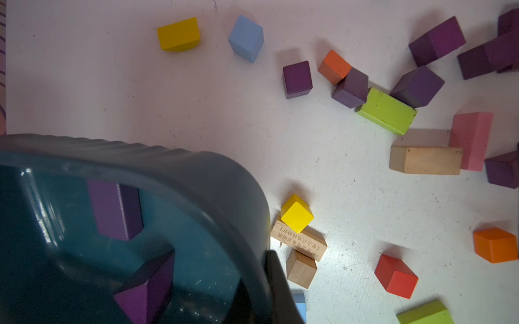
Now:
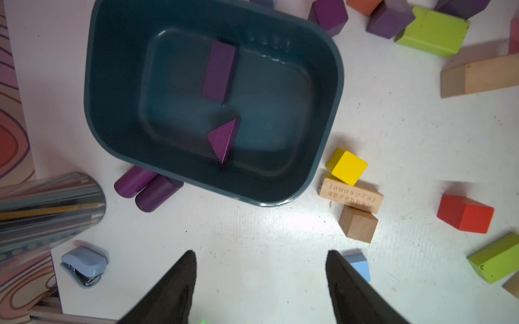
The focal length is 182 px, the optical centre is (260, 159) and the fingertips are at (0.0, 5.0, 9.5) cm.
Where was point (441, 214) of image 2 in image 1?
[377, 272]
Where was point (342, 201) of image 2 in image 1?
[290, 244]
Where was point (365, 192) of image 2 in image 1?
[311, 240]
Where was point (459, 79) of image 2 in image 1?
[401, 158]
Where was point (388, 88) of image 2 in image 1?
[345, 151]
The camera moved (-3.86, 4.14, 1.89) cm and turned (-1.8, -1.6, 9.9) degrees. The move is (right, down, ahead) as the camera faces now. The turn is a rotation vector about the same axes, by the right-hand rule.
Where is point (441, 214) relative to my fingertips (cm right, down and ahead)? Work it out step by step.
In image 1: (377, 272)
Lens distortion: small
Corrected for the turn = (377, 272) rotated by (1.8, 1.6, -9.9) degrees = (400, 244)
Disparity in x = 400 - 441 = -41 px
Pixels from centre = 400 - 260 = 140 px
Depth = (focal length * move right - pixels from centre * move ahead) / disparity = (182 * (-3.86) - 140 * 1.89) / (-41) = (-702.52 - 264.6) / (-41) = -967.12 / (-41) = 23.6 cm
Right of the camera ~ 23.7 cm
Down from the camera ~ 6.8 cm
From the fingertips = (right, down, depth) - fingertips = (23.7, 6.8, 23.6) - (0.0, 5.0, 9.5) = (23.7, 1.8, 14.1) cm
Is that point where the fingertips would close? no
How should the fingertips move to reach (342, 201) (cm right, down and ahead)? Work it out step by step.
In image 1: (290, 244)
Lens distortion: small
Corrected for the turn = (290, 244) rotated by (1.8, 1.6, -9.9) degrees = (308, 231)
Disparity in x = 308 - 342 = -34 px
Pixels from centre = 308 - 260 = 48 px
Depth = (focal length * move right - pixels from centre * move ahead) / disparity = (182 * (-3.86) - 48 * 1.89) / (-34) = (-702.52 - 90.72) / (-34) = -793.24 / (-34) = 23.3 cm
Right of the camera ~ 10.6 cm
Down from the camera ~ 5.1 cm
From the fingertips = (right, down, depth) - fingertips = (10.6, 5.1, 23.3) - (0.0, 5.0, 9.5) = (10.6, 0.1, 13.8) cm
Is that point where the fingertips would close? no
